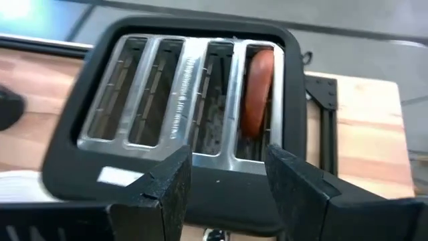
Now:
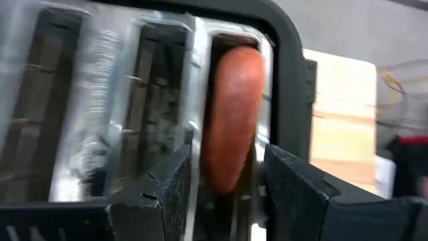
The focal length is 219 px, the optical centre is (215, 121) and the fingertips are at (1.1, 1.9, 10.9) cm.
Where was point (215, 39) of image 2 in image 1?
[248, 49]
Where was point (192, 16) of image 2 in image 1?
[237, 38]
